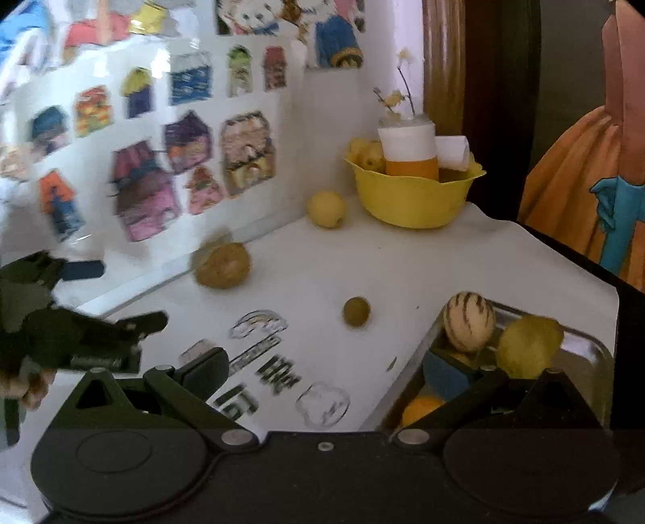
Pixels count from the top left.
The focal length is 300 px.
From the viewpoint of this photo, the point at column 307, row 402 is 9.3 in away.
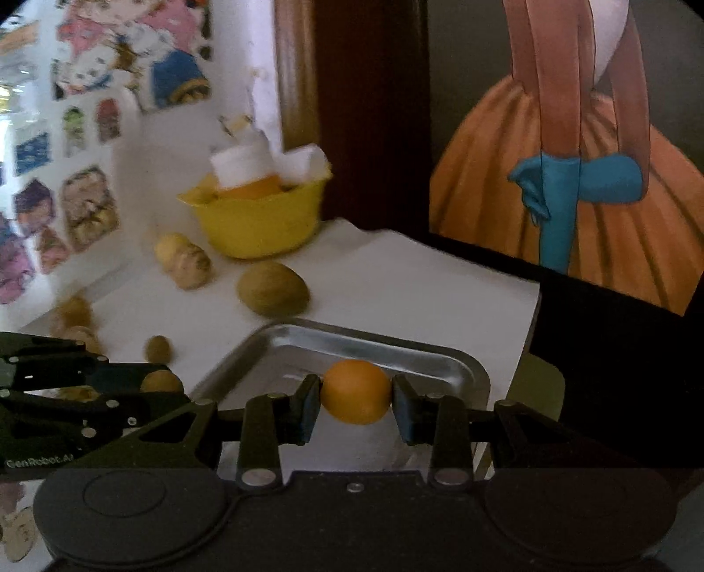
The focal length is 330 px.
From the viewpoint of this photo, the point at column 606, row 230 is 17.8 in away.
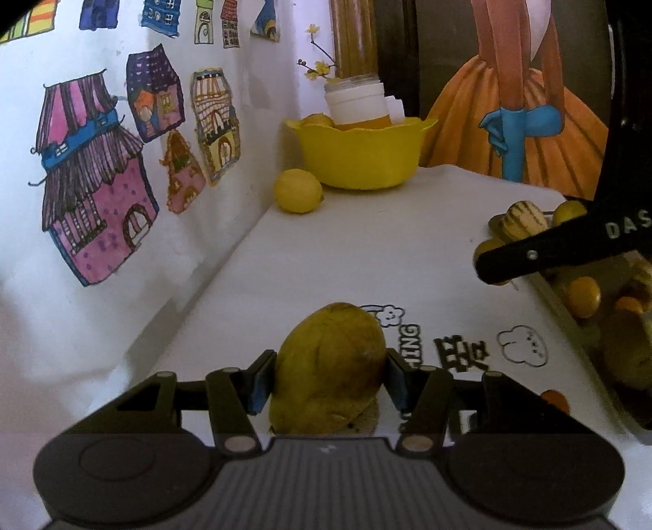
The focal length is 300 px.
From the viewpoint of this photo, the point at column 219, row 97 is 8.8 in away.
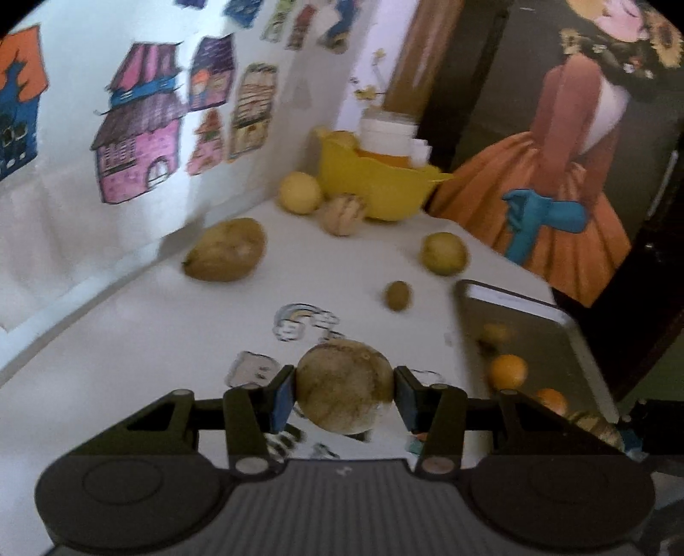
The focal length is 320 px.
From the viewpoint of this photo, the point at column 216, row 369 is 7.6 in away.
